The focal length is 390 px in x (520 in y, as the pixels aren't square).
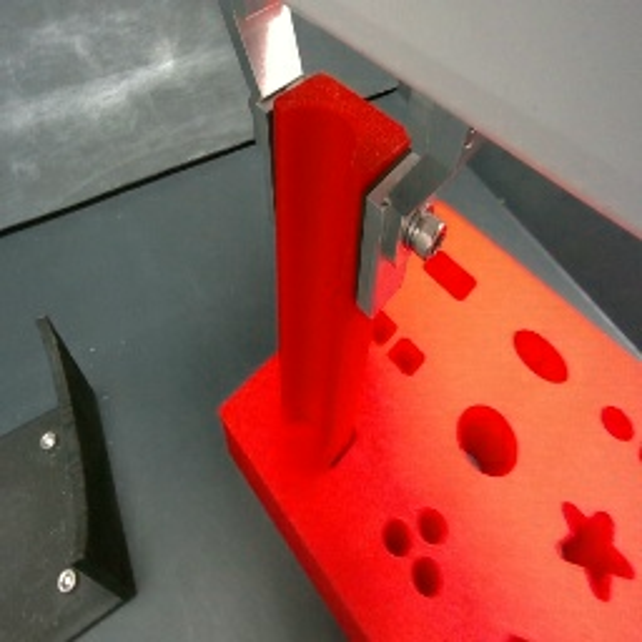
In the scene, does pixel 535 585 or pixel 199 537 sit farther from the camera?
pixel 199 537

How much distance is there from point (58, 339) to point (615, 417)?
1.186 ft

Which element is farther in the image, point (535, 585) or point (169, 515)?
point (169, 515)

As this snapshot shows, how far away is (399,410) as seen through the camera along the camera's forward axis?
246mm

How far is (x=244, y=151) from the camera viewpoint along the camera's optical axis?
1.440 ft

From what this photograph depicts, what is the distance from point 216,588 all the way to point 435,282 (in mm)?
218

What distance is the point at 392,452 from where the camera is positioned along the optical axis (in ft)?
0.76

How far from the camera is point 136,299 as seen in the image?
340 millimetres

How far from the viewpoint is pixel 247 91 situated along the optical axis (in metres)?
0.44

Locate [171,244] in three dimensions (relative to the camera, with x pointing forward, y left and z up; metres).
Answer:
(0.371, 0.135, 0.054)

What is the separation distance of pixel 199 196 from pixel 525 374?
32.1 centimetres

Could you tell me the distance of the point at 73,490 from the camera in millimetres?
206

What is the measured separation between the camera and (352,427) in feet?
0.75

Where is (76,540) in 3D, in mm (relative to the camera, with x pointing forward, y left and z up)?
(186, 114, -79)

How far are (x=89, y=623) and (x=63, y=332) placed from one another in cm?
17.5

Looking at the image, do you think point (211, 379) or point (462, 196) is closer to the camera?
point (211, 379)

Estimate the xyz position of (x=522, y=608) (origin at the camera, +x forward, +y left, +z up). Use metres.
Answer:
(0.197, -0.106, -0.110)

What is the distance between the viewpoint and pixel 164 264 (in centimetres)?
35.9

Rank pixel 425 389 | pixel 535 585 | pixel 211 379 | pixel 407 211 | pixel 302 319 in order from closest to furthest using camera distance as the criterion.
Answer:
pixel 407 211
pixel 302 319
pixel 535 585
pixel 425 389
pixel 211 379

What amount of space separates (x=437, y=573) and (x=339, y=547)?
5.3 cm

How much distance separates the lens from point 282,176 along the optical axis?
5.49 inches

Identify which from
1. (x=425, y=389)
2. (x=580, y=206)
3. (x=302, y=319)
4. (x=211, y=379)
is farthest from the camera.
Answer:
(x=580, y=206)

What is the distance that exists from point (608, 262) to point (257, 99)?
346 mm
